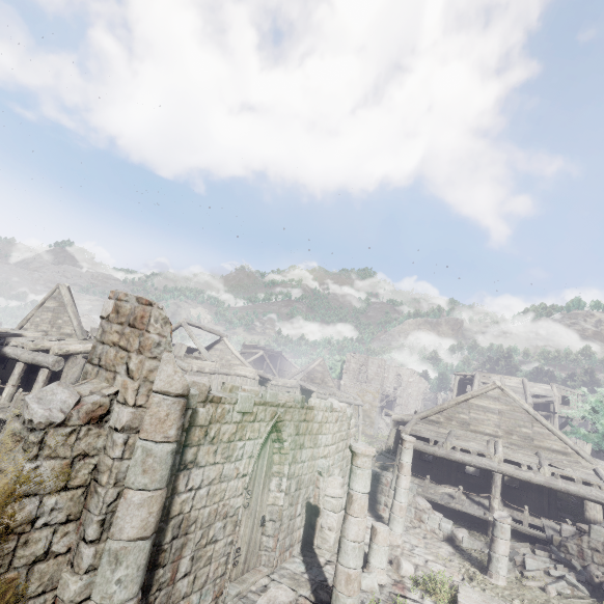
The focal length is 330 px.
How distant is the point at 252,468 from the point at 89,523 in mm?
4226

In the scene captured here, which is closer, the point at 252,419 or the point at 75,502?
the point at 75,502

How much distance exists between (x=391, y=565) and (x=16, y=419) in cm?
1200

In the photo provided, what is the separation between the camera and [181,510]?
601 cm

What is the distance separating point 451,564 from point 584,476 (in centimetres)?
792

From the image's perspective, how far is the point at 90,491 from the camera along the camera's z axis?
4426 mm

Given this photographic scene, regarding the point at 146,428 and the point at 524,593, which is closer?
the point at 146,428

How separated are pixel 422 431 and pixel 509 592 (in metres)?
8.43

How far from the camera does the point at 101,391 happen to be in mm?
4645

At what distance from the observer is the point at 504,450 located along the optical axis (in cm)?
1707

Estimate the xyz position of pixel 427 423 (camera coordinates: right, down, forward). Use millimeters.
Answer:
(7502, 7426, 19934)

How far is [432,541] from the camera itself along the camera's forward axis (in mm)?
13805

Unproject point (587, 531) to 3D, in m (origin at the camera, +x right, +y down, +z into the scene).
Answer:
(10.75, 8.72, 12.52)

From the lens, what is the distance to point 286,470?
31.2 ft

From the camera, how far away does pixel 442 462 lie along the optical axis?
62.2 ft

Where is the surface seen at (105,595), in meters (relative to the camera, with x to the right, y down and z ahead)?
(-2.62, 3.92, 4.26)

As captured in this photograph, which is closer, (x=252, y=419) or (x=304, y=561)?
(x=252, y=419)

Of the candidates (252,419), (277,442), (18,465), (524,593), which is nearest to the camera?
(18,465)

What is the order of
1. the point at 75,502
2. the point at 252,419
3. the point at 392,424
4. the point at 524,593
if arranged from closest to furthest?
the point at 75,502, the point at 252,419, the point at 524,593, the point at 392,424

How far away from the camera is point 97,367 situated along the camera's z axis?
199 inches

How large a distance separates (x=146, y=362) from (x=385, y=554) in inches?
384

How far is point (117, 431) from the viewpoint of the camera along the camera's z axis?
450 centimetres

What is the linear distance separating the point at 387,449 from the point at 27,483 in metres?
24.7
